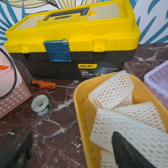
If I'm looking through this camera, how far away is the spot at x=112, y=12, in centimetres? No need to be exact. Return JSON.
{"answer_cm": 23}
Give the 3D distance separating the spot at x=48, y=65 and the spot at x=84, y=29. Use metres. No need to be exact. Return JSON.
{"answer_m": 0.16}
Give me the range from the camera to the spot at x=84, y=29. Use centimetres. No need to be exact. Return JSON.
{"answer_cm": 20}
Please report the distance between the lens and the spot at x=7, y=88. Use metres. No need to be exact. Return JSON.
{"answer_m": 0.35}
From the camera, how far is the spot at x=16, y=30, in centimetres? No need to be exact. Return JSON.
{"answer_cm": 24}
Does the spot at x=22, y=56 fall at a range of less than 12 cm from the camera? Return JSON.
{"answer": false}
